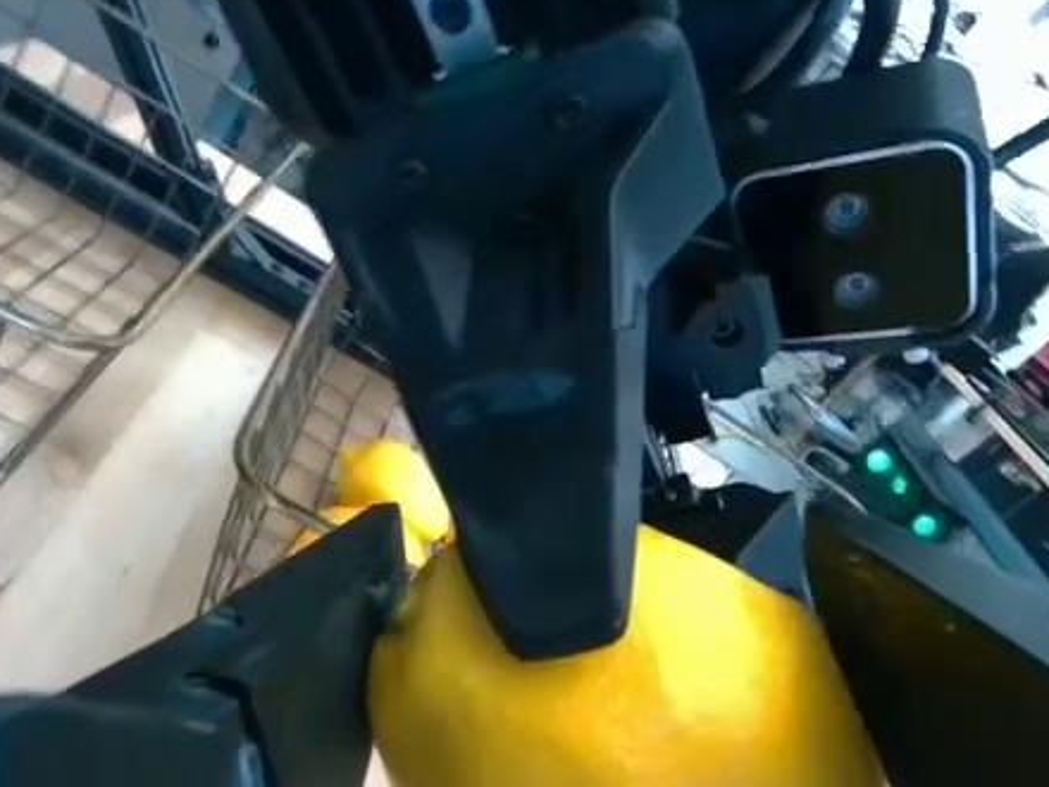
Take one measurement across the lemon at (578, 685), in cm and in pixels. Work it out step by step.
Physical size ≈ 5.5 cm
Opposite edges: (368, 685), (845, 685)
Apparent size = 845 - 368 = 477 px
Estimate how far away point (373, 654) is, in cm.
9.2
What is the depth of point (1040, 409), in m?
3.511
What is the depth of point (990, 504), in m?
3.388
